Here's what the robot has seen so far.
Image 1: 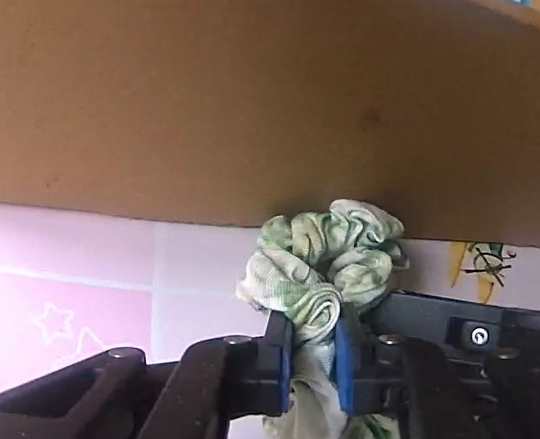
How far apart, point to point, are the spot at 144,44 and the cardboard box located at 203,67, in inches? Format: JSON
{"answer_in": 0.7}
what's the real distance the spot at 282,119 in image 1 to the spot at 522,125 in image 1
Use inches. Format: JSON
{"answer_in": 3.1}
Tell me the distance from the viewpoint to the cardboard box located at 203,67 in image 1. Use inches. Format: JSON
{"answer_in": 5.0}
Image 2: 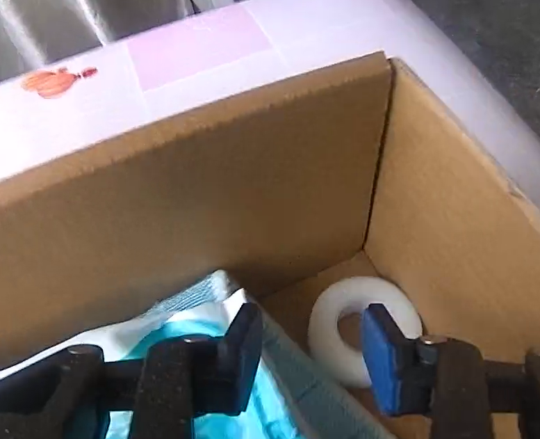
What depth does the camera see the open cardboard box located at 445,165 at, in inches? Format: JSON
{"answer_in": 6.4}
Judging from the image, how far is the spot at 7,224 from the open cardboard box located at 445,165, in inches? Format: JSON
{"answer_in": 5.6}
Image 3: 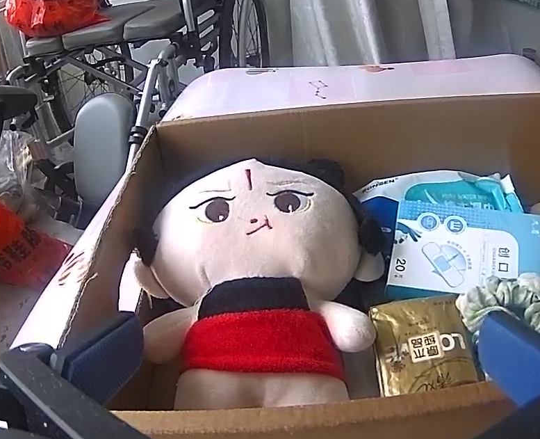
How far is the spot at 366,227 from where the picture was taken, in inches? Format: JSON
{"answer_in": 15.3}
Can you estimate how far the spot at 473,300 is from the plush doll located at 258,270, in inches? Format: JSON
{"answer_in": 5.7}
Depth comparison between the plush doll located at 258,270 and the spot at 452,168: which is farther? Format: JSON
{"answer": "spot at 452,168"}
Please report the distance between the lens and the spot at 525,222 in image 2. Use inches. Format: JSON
{"answer_in": 5.4}
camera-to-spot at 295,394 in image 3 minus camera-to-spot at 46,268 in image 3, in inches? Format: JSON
{"answer_in": -35.0}
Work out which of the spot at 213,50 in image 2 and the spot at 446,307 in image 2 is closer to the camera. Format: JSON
{"answer": "spot at 446,307 in image 2"}
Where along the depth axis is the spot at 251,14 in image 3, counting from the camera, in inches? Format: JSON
{"answer_in": 64.8}
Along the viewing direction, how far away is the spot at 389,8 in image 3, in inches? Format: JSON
{"answer_in": 45.9}
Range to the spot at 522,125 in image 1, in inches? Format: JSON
{"answer_in": 6.0}
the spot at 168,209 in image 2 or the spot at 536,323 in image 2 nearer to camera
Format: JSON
{"answer": "spot at 536,323 in image 2"}
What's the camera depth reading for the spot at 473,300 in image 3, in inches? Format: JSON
{"answer_in": 12.4}
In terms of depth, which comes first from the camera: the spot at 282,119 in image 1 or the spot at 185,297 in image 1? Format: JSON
{"answer": "spot at 282,119 in image 1"}
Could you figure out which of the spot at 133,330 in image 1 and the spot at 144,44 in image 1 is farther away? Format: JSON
{"answer": "spot at 133,330 in image 1"}
